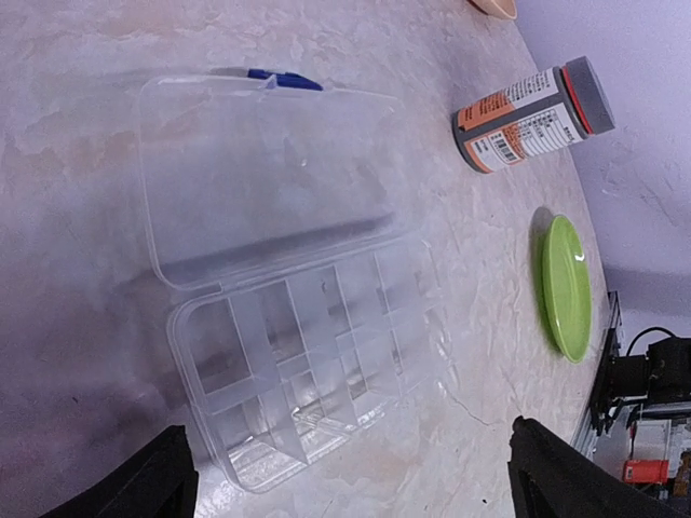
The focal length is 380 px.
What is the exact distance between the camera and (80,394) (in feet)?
0.293

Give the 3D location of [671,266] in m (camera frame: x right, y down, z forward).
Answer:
(0.589, 0.011, 0.518)

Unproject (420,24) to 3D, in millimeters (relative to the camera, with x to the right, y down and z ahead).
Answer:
(59, -189, 263)

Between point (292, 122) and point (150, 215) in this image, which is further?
point (292, 122)

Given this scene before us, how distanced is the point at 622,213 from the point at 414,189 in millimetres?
574

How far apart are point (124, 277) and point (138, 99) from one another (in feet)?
0.211

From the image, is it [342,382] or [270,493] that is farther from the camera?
[342,382]

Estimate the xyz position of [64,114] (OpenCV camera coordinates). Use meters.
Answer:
(-0.094, -0.048, 0.096)

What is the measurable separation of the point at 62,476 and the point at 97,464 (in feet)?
0.043

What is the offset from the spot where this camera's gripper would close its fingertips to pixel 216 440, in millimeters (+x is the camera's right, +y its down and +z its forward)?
(-46, 11, 21)

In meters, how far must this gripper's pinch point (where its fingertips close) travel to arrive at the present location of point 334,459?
0.060

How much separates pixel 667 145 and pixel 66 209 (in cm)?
74.2

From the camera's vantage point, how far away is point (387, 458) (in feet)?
0.537

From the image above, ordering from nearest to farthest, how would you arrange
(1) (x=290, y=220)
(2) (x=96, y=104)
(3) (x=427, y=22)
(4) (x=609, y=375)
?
(2) (x=96, y=104) < (1) (x=290, y=220) < (3) (x=427, y=22) < (4) (x=609, y=375)

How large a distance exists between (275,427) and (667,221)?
0.705 m

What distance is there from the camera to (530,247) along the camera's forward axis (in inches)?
12.40

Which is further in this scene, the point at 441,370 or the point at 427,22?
the point at 427,22

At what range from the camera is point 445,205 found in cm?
22.9

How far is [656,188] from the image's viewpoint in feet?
1.630

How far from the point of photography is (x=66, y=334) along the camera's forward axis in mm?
90

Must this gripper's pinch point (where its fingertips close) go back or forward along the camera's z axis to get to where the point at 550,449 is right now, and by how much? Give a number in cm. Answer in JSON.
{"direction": "back", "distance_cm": 2.2}

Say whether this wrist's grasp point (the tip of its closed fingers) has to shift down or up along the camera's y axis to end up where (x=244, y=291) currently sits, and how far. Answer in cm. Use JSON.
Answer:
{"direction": "up", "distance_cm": 3.9}

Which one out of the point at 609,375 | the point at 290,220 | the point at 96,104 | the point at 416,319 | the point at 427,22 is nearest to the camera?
the point at 96,104

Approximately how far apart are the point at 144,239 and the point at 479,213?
0.218 metres

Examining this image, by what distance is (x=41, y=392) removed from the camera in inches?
3.20

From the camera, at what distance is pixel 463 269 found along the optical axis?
9.09 inches

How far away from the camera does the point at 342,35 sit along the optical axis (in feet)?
0.641
